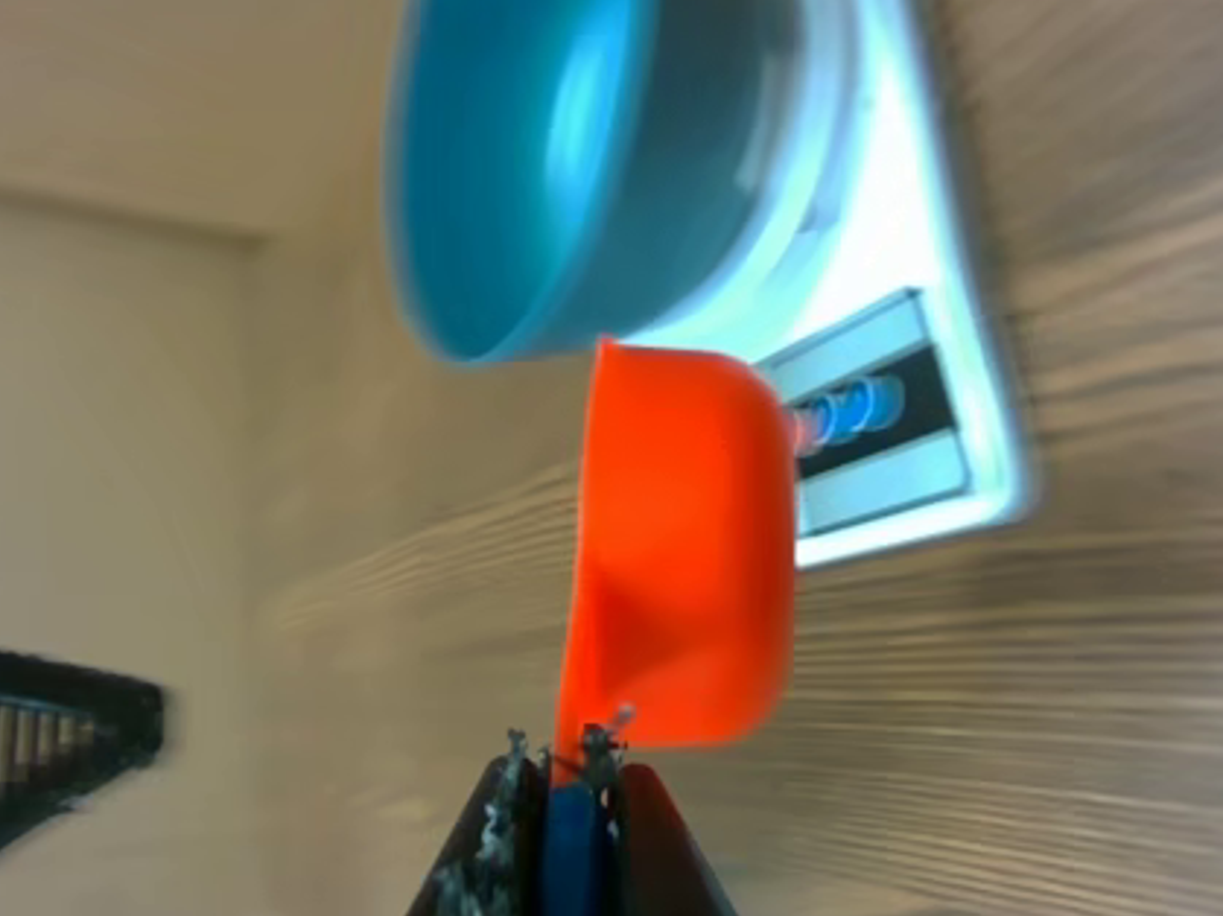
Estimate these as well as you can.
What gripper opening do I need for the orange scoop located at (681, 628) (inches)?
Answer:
1.1 inches
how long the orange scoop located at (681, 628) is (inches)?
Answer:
2.1 inches
